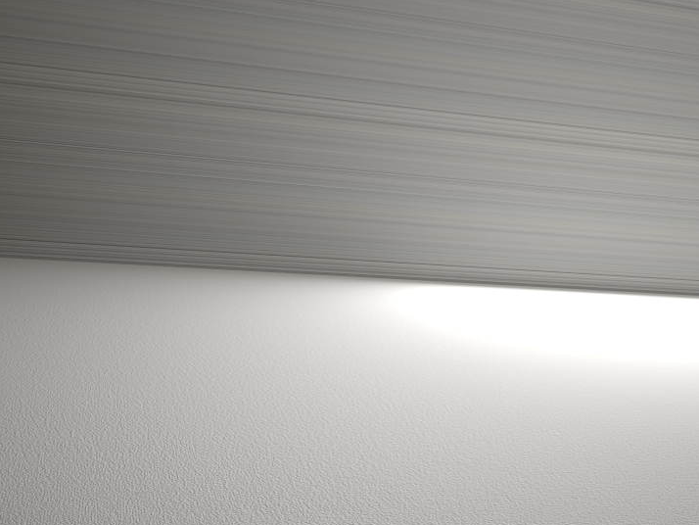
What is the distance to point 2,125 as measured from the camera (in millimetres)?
4218

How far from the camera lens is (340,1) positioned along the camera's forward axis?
4580mm

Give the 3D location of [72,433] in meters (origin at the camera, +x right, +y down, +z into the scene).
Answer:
(-0.64, 0.39, 2.00)

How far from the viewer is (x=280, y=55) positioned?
454 cm

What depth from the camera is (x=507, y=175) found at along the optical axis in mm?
5002

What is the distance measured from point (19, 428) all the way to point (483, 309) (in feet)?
8.63

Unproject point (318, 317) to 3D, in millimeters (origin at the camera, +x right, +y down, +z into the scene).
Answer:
(-128, 228, 3601)

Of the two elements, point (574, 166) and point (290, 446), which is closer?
point (290, 446)

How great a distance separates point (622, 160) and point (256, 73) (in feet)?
7.41

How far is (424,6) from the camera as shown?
4.71m

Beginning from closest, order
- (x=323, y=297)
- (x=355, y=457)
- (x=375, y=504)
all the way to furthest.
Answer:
(x=375, y=504), (x=355, y=457), (x=323, y=297)

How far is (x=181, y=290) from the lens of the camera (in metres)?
3.91

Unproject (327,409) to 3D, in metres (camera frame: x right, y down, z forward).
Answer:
(-0.06, 0.40, 2.37)

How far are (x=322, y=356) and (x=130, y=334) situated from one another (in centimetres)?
67

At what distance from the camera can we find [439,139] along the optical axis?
15.9 ft

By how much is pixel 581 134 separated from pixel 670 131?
604 mm

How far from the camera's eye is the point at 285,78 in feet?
15.0

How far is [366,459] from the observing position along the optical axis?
202 cm

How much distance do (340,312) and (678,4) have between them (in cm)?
301

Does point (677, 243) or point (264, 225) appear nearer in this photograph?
point (264, 225)

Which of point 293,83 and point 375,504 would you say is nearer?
point 375,504

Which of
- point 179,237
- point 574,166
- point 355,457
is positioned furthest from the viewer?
point 574,166

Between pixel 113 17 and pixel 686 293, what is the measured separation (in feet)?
12.4
